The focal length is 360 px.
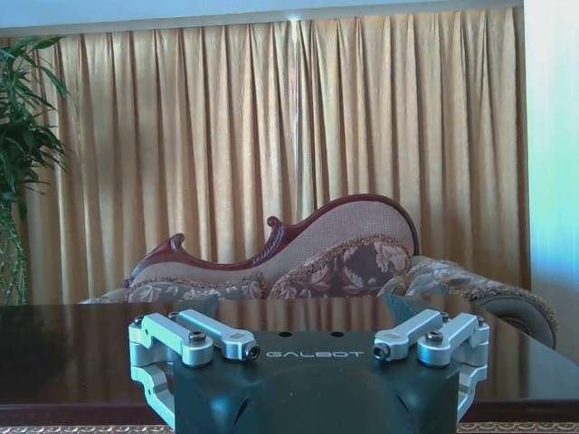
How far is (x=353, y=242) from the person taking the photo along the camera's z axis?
5.769 feet

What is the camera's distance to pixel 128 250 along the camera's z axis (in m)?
2.63

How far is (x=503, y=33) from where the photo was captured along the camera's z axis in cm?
248.0

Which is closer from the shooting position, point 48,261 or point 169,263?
point 169,263

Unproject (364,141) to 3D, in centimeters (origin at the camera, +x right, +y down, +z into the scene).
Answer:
(56.6, -56.1, 254.6)

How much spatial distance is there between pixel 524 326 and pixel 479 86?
2.00m

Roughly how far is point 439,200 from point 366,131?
2.349ft

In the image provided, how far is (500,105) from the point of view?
248.8 cm

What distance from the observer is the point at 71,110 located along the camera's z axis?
2.57 meters

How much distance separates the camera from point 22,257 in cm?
202.5

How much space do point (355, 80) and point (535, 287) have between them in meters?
1.76

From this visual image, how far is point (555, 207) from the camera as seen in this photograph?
1863 mm

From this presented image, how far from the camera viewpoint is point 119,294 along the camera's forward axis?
6.181 feet

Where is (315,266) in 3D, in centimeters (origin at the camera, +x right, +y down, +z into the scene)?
(14.8, 23.3, 176.0)

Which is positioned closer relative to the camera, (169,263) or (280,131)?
(169,263)

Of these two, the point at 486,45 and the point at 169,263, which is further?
the point at 486,45

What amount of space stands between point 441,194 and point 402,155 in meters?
0.39

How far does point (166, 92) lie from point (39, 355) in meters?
2.33

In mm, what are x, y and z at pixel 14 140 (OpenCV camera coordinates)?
(-1436, -418, 1860)

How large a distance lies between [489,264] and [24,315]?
2.69 metres

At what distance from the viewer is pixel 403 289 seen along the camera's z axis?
4.457 ft
